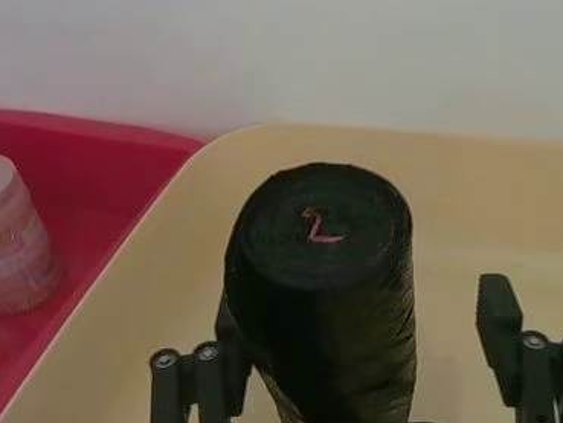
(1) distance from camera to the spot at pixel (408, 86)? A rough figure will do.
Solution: 12 inches
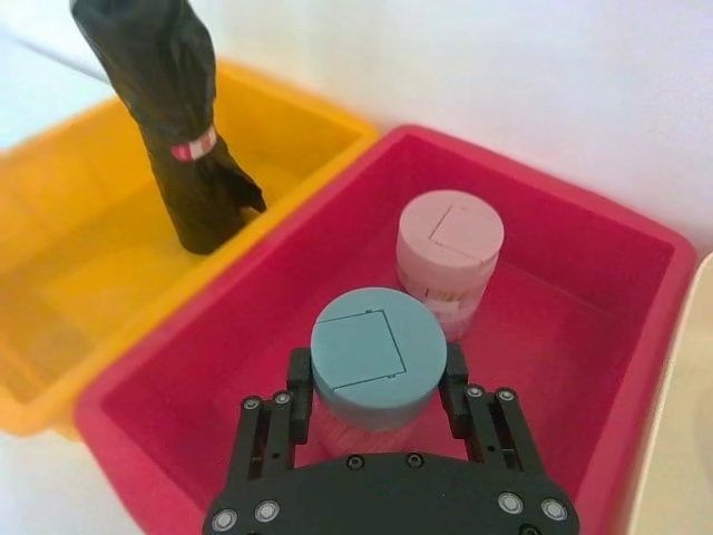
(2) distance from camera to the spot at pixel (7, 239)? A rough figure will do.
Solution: 11 inches
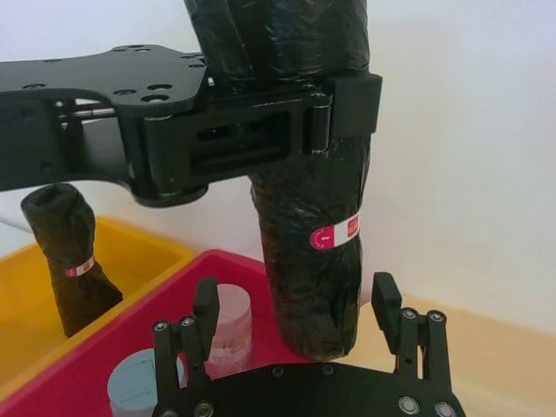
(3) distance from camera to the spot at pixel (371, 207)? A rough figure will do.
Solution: 13 inches
